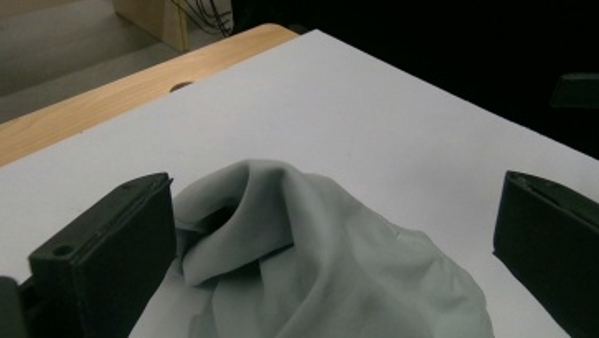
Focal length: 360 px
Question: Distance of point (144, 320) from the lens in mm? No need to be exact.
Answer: 249

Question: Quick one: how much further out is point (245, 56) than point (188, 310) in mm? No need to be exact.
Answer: 288

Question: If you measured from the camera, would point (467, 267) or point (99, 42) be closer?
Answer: point (467, 267)

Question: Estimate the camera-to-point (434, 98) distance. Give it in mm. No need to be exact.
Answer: 485

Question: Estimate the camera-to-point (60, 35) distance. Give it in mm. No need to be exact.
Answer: 1608

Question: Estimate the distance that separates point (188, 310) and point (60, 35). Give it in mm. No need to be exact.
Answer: 1838

